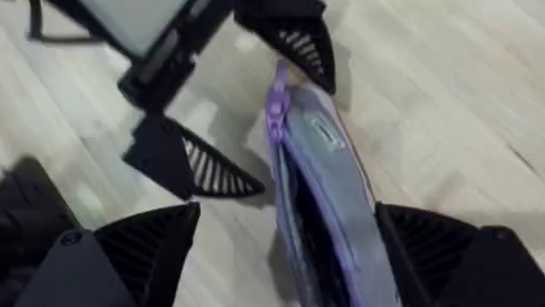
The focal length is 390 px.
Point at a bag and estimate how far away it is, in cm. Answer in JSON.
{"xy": [358, 288], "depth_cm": 25.6}
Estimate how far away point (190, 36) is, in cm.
24.9
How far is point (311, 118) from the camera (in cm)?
30.6
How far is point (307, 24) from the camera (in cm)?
29.1
